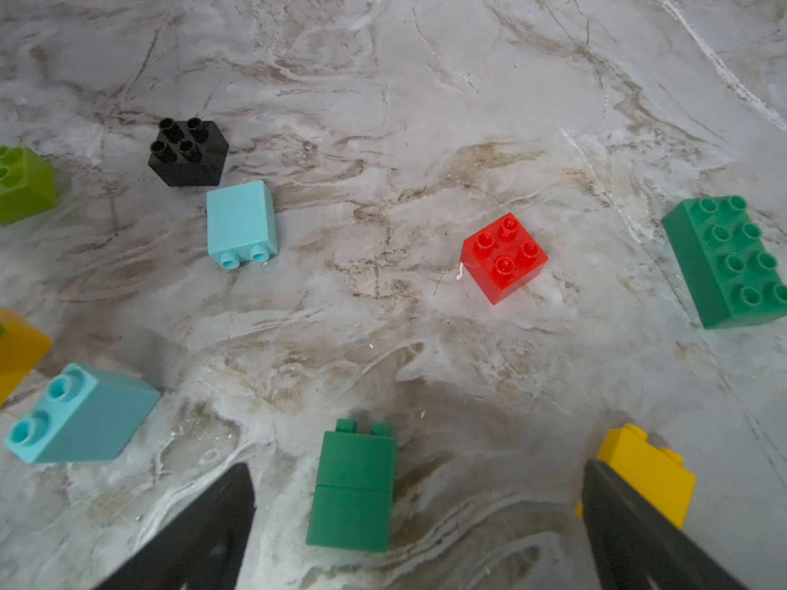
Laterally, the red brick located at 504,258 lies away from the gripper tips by 40 mm to the right.
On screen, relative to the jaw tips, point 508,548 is lower.
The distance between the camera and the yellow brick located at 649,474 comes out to 146 mm.
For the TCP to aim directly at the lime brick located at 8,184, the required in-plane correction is 230 mm to the left and 44 mm up.
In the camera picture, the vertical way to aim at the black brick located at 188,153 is up.
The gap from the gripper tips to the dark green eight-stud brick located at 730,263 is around 185 mm.
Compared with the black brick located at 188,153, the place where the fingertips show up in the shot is lower.
